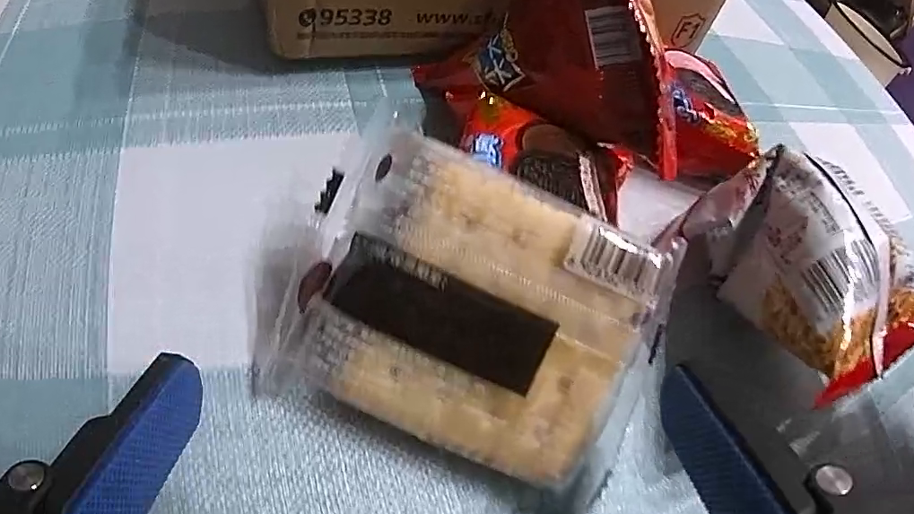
will need to grip the cracker pack @ x=473, y=320, how wide is it Approximately 8.6 cm.
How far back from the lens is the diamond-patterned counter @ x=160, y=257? Diamond-patterned counter not found.
